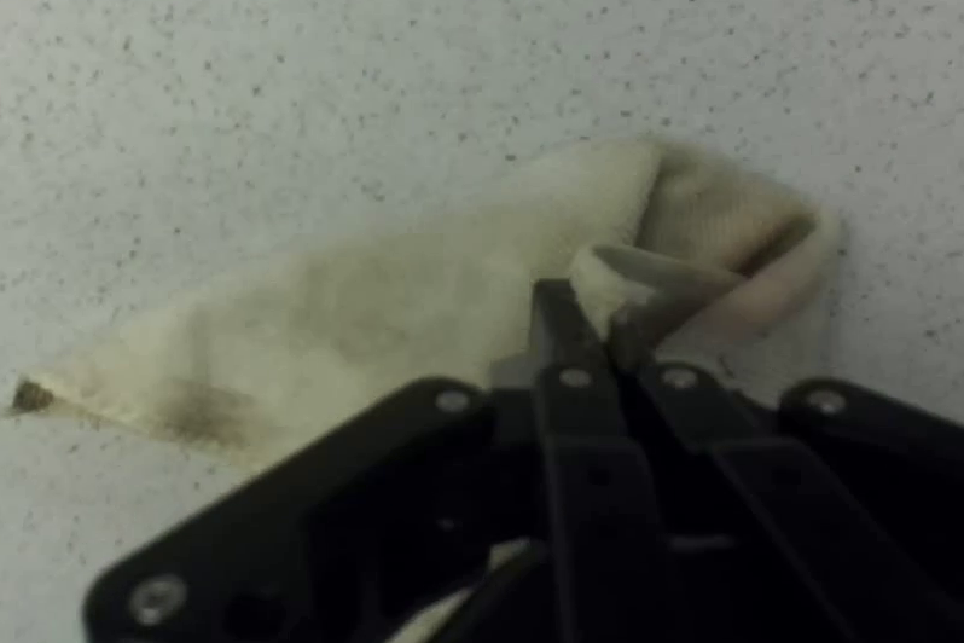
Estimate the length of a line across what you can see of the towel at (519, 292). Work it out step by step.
True size ≈ 20.8 cm
Edges: (54, 360), (836, 247)
Size in the image = sqrt((836 - 54)^2 + (360 - 247)^2) = 790 px
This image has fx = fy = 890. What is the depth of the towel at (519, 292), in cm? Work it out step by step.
Depth = focal length * true size / size in the image = 890 * 20.8 / 790 = 23.4 cm
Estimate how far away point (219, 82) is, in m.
0.223
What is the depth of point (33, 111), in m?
0.227
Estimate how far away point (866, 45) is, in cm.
21.5
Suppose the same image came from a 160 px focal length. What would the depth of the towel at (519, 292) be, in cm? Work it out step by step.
Depth = focal length * true size / size in the image = 160 * 20.8 / 790 = 4.2 cm
